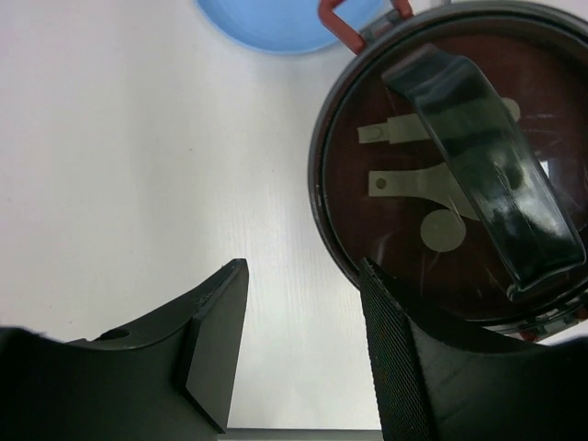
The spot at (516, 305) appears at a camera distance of 6 inches.
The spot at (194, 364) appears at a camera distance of 3 inches.
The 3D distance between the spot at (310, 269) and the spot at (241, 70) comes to 8 inches.
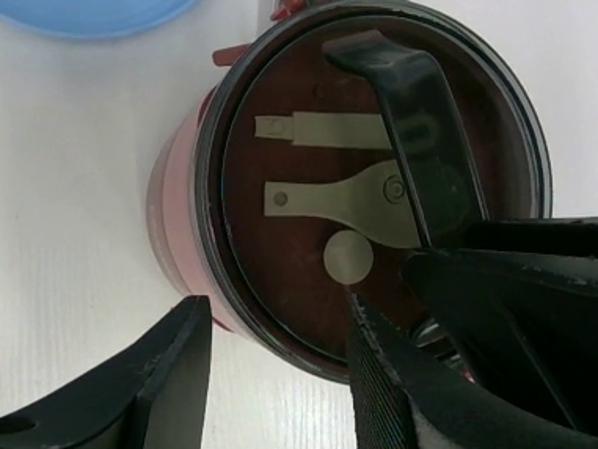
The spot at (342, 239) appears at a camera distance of 9 inches.
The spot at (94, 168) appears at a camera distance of 14 inches.
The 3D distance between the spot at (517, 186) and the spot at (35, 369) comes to 11 inches.
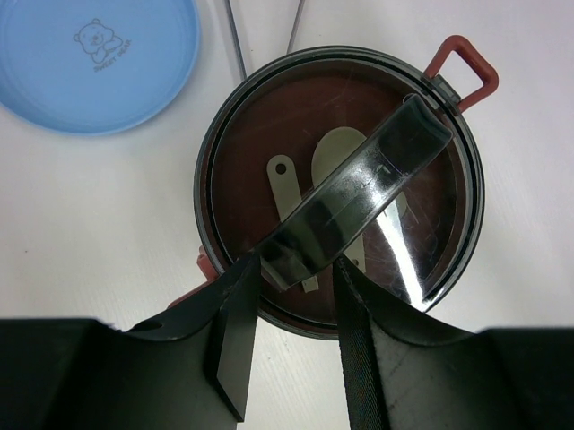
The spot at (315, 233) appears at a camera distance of 5 inches.
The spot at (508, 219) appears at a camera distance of 15 inches.
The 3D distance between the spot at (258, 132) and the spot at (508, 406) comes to 6 inches.
